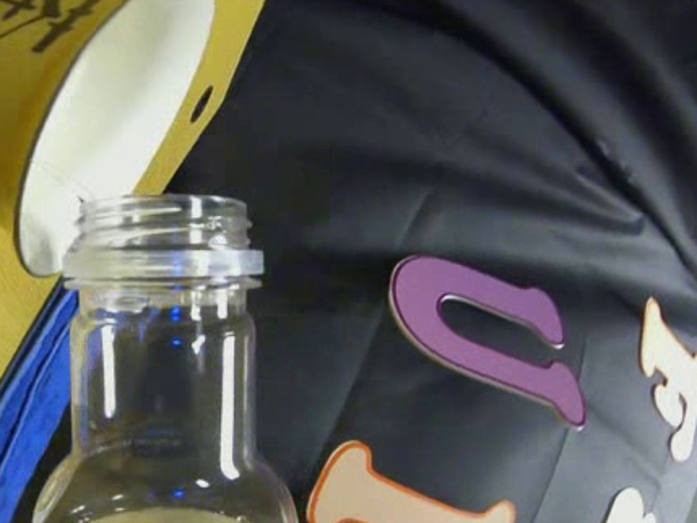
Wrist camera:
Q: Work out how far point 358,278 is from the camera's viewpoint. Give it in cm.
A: 73.1 cm
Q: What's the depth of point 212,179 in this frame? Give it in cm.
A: 72.6 cm
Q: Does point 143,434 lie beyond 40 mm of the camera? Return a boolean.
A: true
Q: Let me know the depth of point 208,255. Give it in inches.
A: 3.6 in
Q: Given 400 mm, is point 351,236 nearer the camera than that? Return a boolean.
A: false
